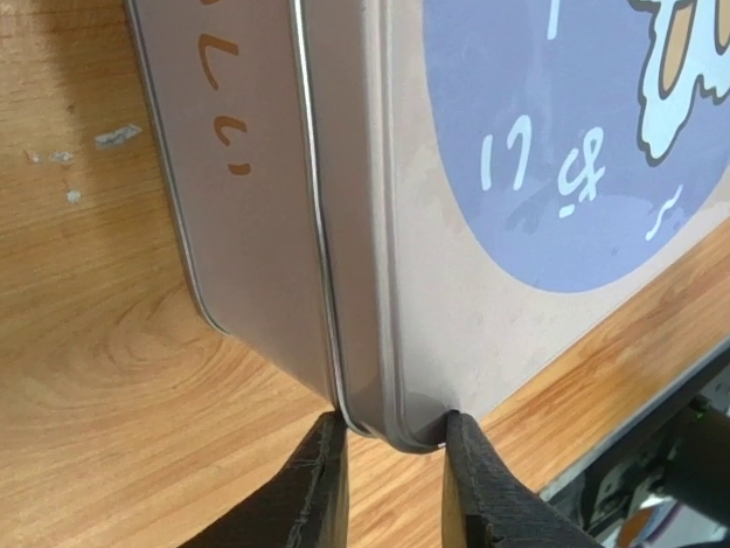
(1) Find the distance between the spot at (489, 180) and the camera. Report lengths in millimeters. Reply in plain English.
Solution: The spot at (489, 180) sits 123 millimeters from the camera.
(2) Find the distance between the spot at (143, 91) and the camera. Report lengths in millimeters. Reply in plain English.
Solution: The spot at (143, 91) sits 142 millimeters from the camera.
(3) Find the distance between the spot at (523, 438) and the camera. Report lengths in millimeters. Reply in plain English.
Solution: The spot at (523, 438) sits 323 millimeters from the camera.
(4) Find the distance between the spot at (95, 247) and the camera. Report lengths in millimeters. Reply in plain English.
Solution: The spot at (95, 247) sits 147 millimeters from the camera.
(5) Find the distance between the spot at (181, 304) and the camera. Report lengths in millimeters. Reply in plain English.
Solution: The spot at (181, 304) sits 167 millimeters from the camera.
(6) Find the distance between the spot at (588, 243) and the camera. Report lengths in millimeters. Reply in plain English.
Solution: The spot at (588, 243) sits 156 millimeters from the camera.
